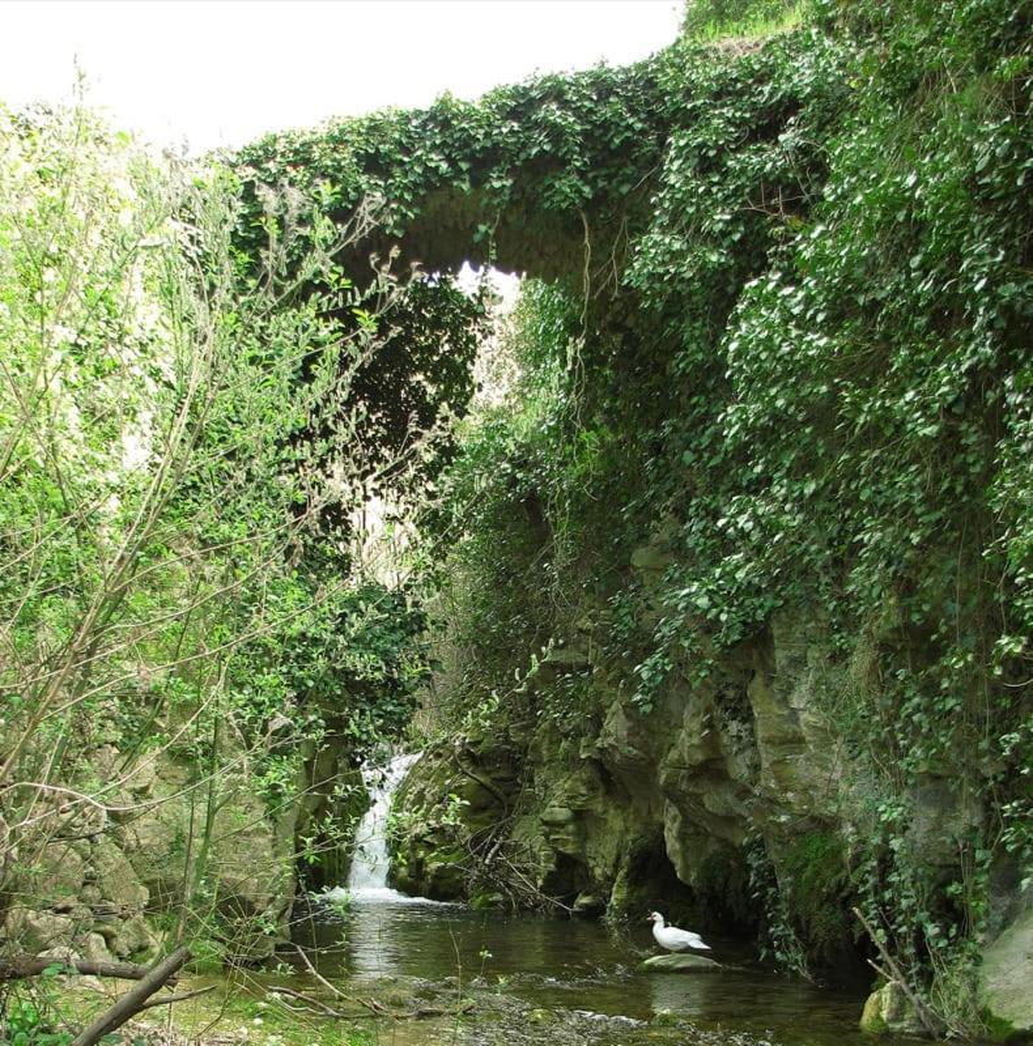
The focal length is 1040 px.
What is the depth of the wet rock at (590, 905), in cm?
1228.9
